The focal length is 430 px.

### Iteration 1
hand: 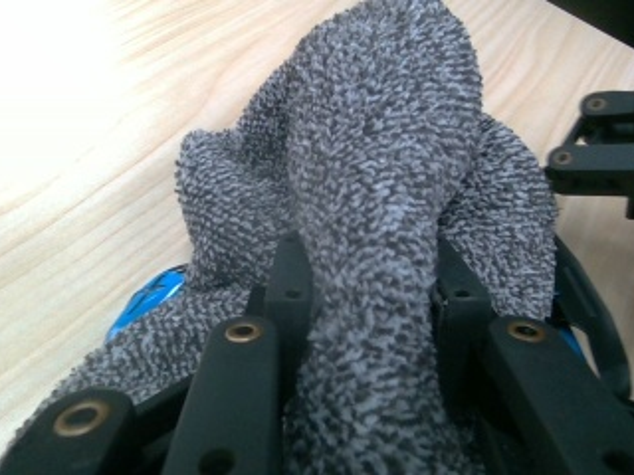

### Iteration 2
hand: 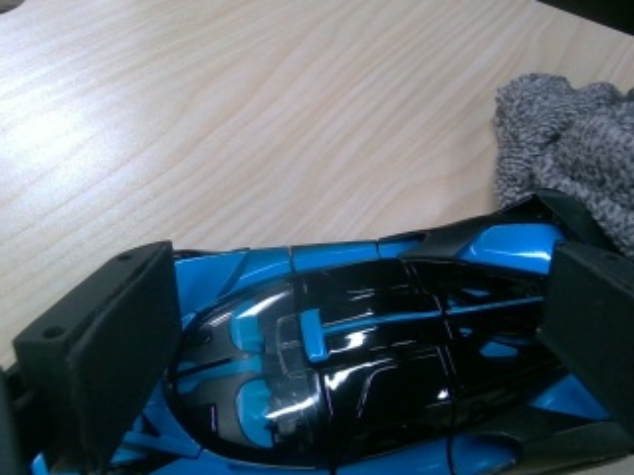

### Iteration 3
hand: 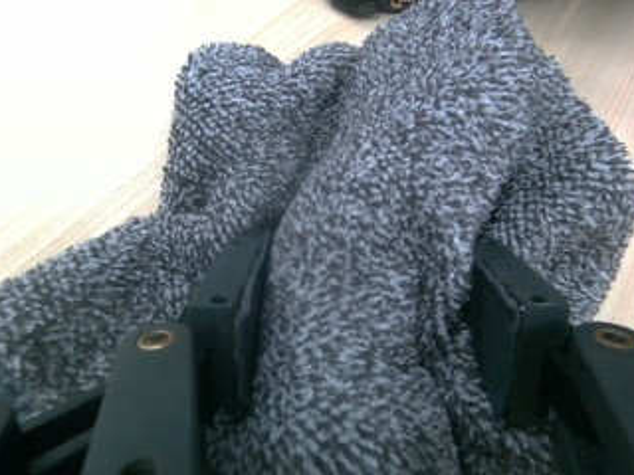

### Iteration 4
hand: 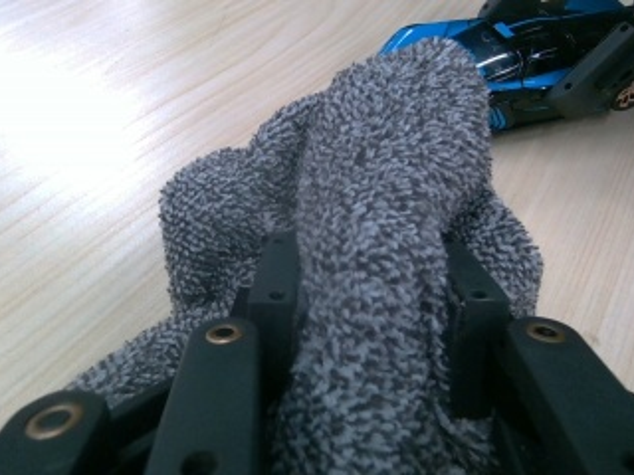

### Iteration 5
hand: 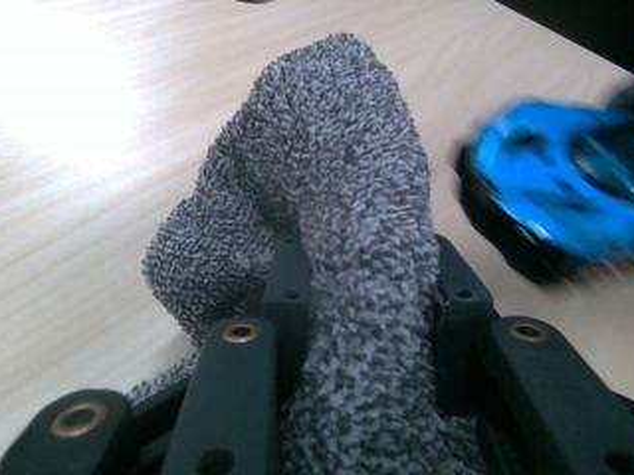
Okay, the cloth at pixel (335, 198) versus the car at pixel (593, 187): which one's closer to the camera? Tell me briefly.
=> Going with the cloth.
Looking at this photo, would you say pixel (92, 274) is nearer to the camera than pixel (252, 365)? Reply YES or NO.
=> NO.
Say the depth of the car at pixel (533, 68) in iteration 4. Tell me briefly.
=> Around 0.191m.
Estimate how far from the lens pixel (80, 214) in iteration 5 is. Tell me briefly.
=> That's 0.186m.
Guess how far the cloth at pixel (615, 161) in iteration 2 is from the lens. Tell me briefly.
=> Looks like 0.127m.
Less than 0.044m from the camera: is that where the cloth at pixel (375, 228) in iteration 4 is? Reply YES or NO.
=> NO.
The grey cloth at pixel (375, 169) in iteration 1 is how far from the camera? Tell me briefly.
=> Roughly 0.079m from the viewpoint.
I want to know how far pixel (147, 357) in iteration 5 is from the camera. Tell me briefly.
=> It's about 0.156m away.
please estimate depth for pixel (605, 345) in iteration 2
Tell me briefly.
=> It's 0.071m away.
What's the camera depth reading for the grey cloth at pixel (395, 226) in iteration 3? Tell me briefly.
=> 0.080m or so.
